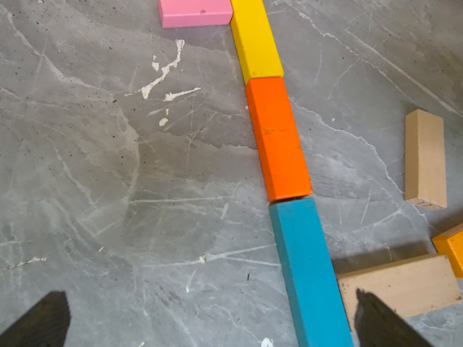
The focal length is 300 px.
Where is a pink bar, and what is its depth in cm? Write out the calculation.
Location: (195, 5)
Endpoints: (159, 8), (231, 4)
Apparent size = √((231 − 159)² + (8 − 4)²) = 72 px
Actual size ≈ 6.1 cm
Distance from the camera = focal length × actual size ÷ apparent size = 300 × 6.1 ÷ 72 = 25.4 cm
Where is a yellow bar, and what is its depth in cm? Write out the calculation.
Location: (254, 28)
Endpoints: (233, 35), (270, 26)
Apparent size = √((270 − 233)² + (35 − 26)²) = 38 px
Actual size ≈ 3.3 cm
Distance from the camera = focal length × actual size ÷ apparent size = 300 × 3.3 ÷ 38 = 26.1 cm
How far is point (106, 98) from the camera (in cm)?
21.9
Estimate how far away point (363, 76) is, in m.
0.272
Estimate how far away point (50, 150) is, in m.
0.199
